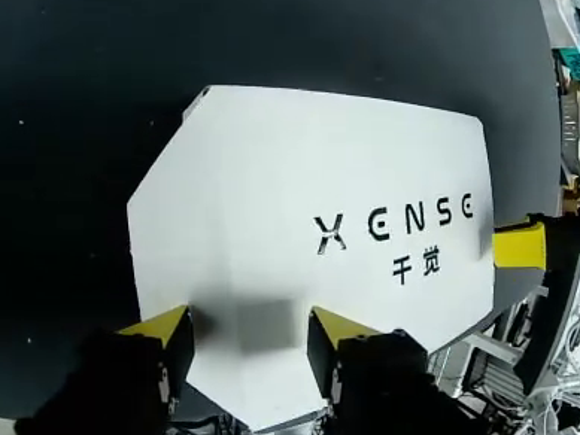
The top panel located at (325, 221) is at a depth of 12.9 cm.
Pixel (388, 236) is at a depth of 14.4 cm.
Pixel (398, 51) is at a depth of 19.6 cm.
Pixel (210, 309) is at a depth of 11.8 cm.
Pixel (38, 167) is at a depth of 11.1 cm.
